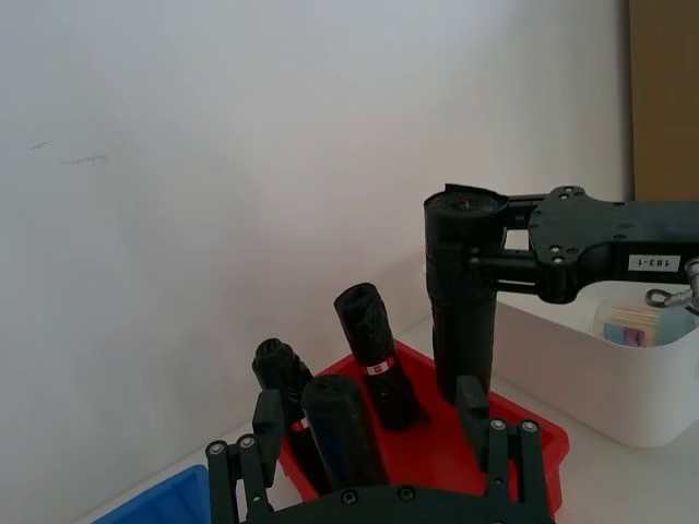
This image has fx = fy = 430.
**Depth to pixel [473, 100], please.**
625 mm.

**Compared with pixel [96, 55], is pixel [564, 257] farther from the camera?**
No.

**which is deeper pixel [381, 60] or pixel [92, 191]**
Pixel [381, 60].

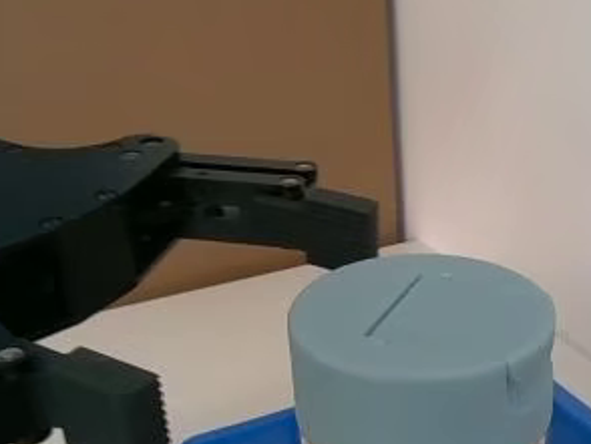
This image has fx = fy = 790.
**Depth to pixel [495, 89], please.**
711 mm.

**Compared with pixel [234, 252], is pixel [81, 384] farther from the camera?**
No.

**which is deeper pixel [75, 193] or pixel [185, 159]**
Pixel [185, 159].

